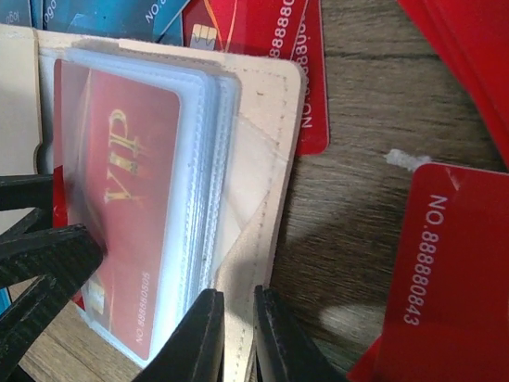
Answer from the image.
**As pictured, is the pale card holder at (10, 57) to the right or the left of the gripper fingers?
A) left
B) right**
A

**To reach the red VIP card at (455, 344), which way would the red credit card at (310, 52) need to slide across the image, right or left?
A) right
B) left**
A

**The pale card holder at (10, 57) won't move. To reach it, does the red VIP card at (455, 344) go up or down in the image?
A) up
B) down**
A

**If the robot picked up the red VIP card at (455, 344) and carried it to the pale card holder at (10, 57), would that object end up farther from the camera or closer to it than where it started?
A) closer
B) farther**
B

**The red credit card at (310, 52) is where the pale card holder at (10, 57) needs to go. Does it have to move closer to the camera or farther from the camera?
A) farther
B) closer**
B

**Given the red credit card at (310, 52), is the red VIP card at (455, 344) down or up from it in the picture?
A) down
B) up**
A

